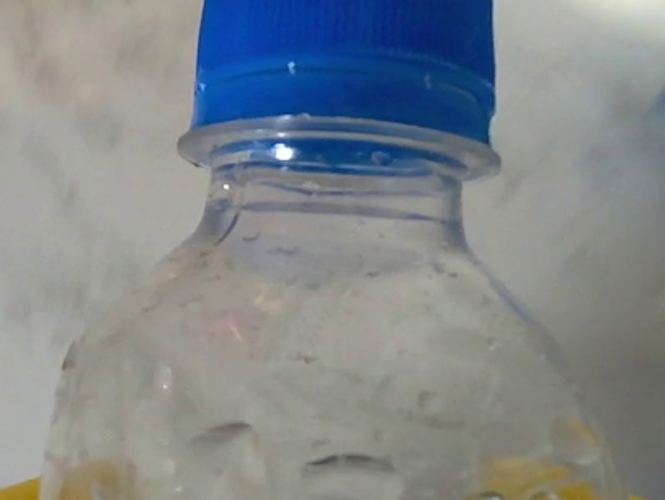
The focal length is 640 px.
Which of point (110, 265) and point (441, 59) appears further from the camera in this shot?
point (110, 265)

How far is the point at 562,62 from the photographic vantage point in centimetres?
23.2

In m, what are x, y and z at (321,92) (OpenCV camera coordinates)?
(-0.001, -0.016, 0.068)

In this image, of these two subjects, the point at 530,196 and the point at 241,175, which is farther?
the point at 530,196

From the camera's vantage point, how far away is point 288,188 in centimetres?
7.2

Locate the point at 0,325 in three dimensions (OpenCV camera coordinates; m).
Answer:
(-0.097, 0.022, 0.180)

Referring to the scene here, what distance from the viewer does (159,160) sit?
0.659 ft

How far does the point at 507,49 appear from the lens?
9.07 inches

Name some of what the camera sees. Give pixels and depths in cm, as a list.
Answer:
- blue cap (345,46): 6.8 cm

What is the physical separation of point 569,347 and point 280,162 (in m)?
0.160

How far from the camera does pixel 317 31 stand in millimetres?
68

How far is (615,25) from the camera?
0.785ft

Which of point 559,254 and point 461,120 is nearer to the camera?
point 461,120

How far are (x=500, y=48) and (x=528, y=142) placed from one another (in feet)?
0.118

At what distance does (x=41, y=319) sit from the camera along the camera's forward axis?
182 mm

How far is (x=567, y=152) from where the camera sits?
0.730 ft
